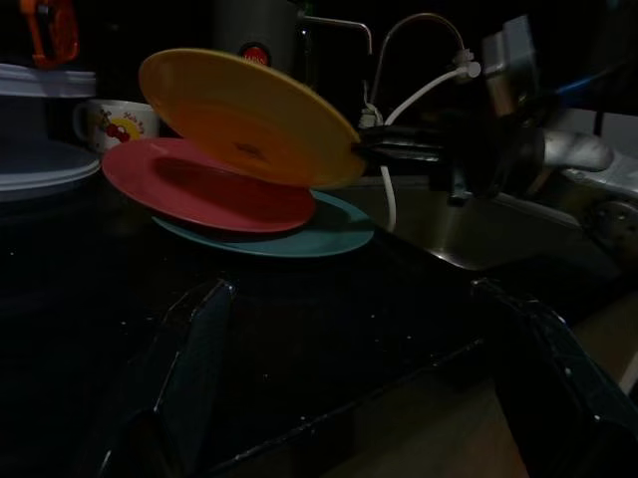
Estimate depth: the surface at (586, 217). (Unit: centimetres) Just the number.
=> 32.6
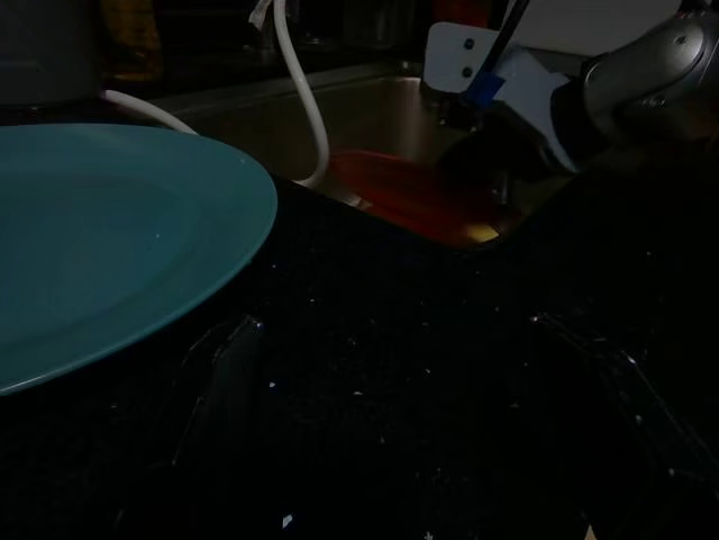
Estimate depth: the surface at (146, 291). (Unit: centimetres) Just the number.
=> 16.0
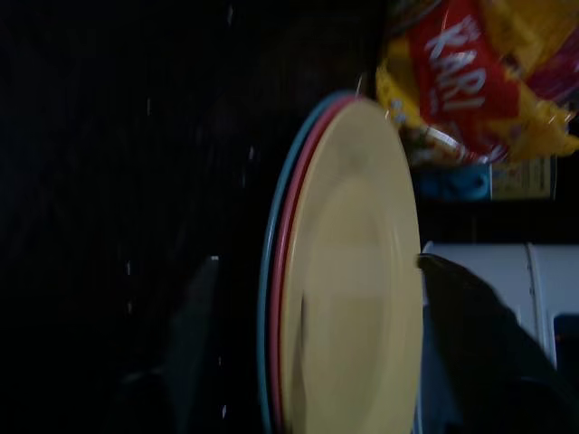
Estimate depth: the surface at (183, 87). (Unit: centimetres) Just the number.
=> 11.5
